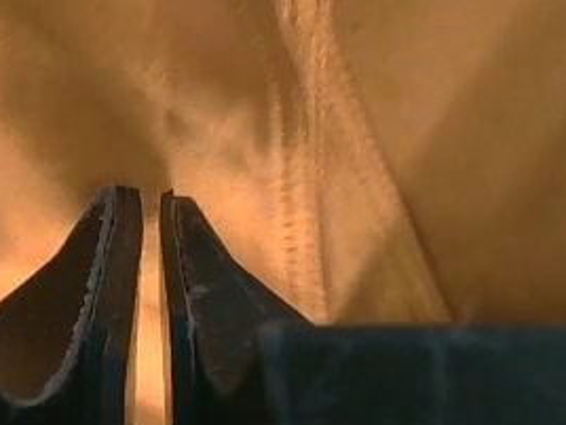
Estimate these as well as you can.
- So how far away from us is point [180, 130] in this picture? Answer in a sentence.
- Point [180, 130] appears at a camera distance of 6.0 inches.
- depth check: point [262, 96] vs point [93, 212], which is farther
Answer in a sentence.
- Between point [93, 212] and point [262, 96], the one that lies farther from the camera is point [262, 96].
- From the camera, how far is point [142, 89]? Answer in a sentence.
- From the viewpoint of this photo, point [142, 89] is 5.7 inches away.
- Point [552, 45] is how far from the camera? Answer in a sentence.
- In camera coordinates, point [552, 45] has a depth of 6.8 inches.
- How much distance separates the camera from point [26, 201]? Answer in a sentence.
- The scene depth at point [26, 201] is 5.8 inches.
